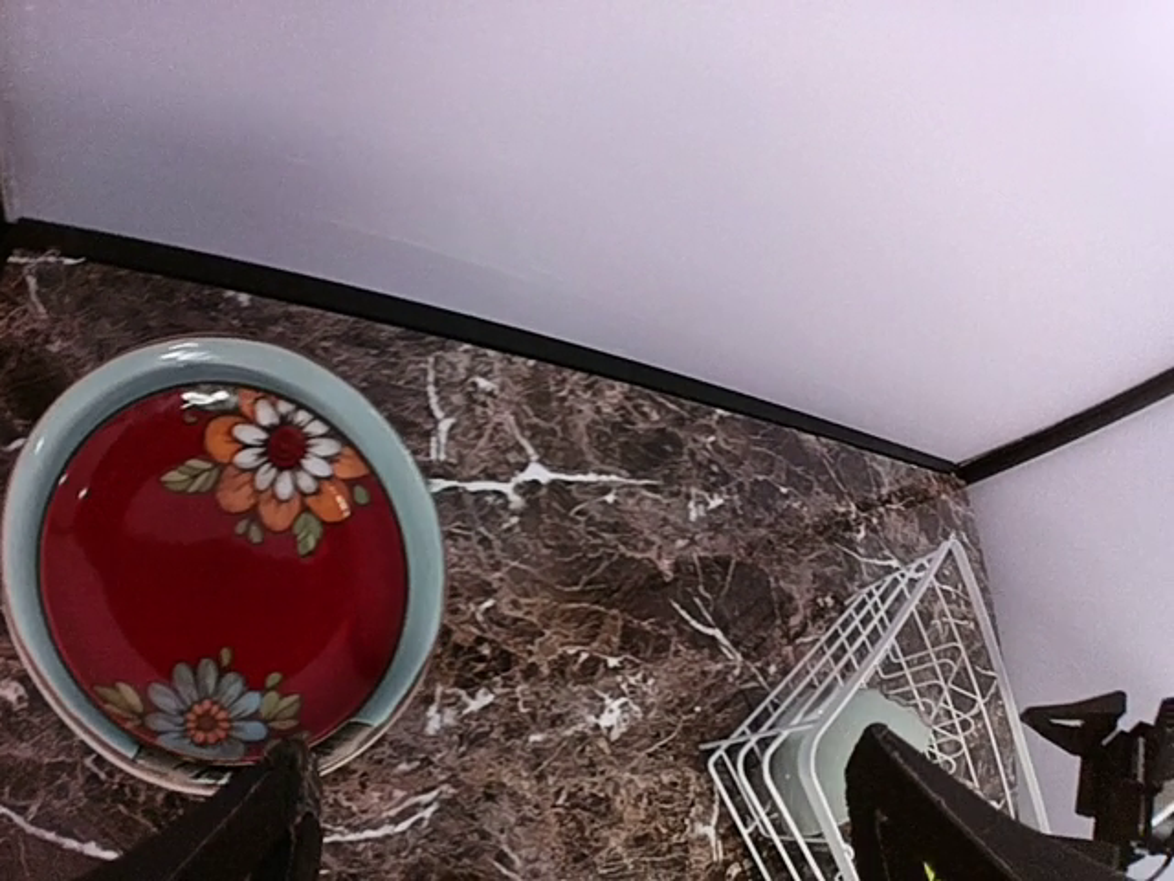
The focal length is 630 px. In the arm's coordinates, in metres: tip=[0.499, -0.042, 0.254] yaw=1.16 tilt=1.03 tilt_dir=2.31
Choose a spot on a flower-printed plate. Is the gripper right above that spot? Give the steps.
Flower-printed plate: at (226, 568)
Where the gripper would land: (341, 748)
Gap right in the picture ≈ -0.056 m
Gap up in the picture ≈ 0.067 m
Picture right, in the arm's axes = (cos(yaw), sin(yaw)) = (cos(1.16), sin(1.16)) = (0.399, 0.917)
Picture up, in the arm's axes = (-sin(yaw), cos(yaw)) = (-0.917, 0.399)
Move = gap right × picture right + gap up × picture up = -0.056 × (0.399, 0.917) + 0.067 × (-0.917, 0.399) = (-0.084, -0.025) m
New position = tip + move = (0.499, -0.042) + (-0.084, -0.025) = (0.415, -0.067) m
Distance to move = √((-0.084)² + (-0.025)²) = 0.088 m
Lined up (within 0.02 m)? 0.088 ≥ 0.02, so no
